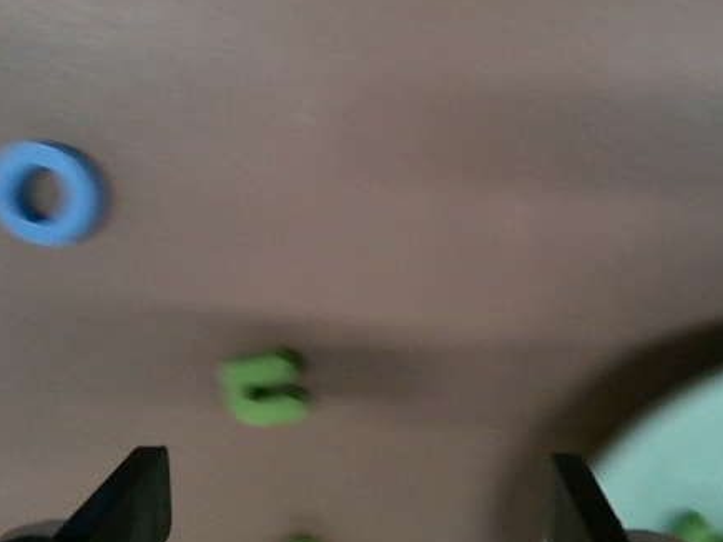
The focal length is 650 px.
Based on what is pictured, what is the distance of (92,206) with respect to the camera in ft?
0.679

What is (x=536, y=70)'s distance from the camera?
7.54 inches

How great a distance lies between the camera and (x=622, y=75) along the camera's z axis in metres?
0.190

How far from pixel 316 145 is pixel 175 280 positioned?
2.58 inches

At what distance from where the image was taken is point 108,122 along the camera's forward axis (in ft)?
0.671

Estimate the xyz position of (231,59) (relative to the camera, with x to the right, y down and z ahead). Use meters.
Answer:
(-0.039, -0.065, 0.197)

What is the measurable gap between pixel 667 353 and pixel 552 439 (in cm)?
5.0

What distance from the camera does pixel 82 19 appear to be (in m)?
0.196

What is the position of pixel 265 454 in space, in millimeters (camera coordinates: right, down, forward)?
(-34, 65, 235)

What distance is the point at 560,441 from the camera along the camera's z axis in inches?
8.91

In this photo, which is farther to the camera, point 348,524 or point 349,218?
point 348,524

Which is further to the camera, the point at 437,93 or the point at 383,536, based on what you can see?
the point at 383,536

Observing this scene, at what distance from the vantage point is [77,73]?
0.659ft

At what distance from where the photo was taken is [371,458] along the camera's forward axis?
23.3 centimetres

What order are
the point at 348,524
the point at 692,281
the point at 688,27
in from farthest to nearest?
the point at 348,524 → the point at 692,281 → the point at 688,27

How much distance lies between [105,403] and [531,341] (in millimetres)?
149

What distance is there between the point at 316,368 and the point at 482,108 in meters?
0.103

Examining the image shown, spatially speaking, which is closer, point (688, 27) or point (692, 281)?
point (688, 27)

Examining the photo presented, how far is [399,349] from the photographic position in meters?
0.220

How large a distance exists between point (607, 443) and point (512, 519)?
45 mm

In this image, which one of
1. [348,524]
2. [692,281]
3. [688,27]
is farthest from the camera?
[348,524]

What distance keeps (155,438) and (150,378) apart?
2.3 cm

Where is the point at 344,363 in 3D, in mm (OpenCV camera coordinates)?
(-5, 31, 223)
